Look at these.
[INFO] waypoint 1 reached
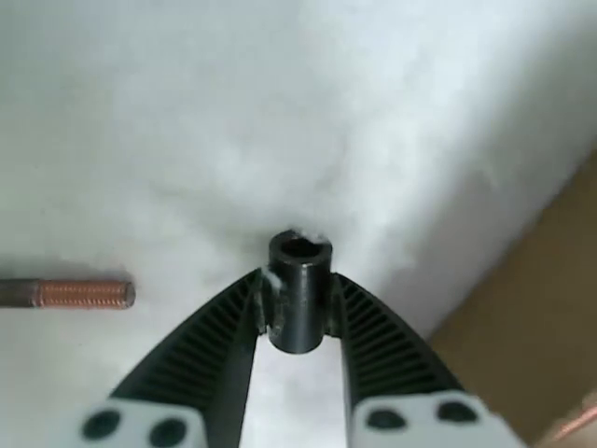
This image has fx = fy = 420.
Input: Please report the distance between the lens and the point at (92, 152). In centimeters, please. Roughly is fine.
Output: Somewhere near 10 cm.
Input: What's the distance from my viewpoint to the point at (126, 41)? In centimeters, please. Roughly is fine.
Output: Around 8 cm.
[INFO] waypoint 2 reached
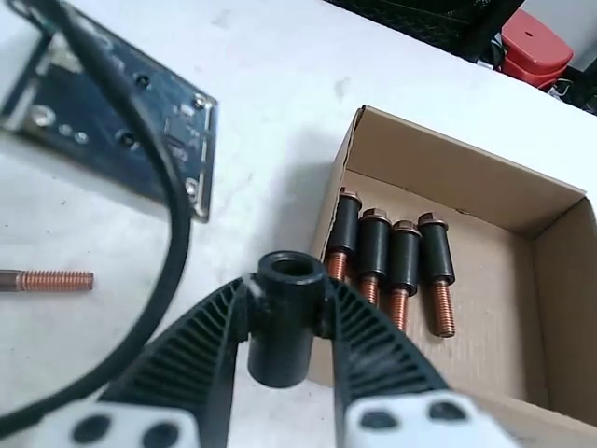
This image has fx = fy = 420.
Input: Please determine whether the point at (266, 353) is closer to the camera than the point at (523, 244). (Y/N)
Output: Y.
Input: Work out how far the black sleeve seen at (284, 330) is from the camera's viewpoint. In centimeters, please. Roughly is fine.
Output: That's 12 cm.
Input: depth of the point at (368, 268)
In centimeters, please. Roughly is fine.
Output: Close to 22 cm.
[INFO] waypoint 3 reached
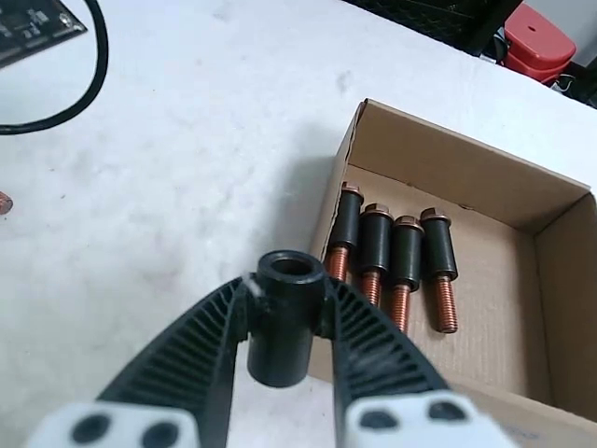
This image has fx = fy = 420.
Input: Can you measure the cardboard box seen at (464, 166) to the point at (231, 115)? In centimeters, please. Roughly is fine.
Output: ~15 cm
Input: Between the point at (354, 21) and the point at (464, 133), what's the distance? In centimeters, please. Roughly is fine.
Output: approx 15 cm
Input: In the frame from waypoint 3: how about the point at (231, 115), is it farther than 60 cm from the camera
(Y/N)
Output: N.
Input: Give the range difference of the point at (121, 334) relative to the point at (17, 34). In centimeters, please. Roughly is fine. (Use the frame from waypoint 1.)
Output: 5 cm.
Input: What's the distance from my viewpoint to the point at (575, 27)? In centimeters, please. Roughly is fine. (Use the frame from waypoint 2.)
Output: Looks like 145 cm.
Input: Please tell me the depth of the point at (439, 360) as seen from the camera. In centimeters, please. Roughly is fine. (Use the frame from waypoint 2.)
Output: It's 22 cm away.
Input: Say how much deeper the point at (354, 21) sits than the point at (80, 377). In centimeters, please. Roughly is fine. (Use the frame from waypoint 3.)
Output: Around 21 cm, I think.
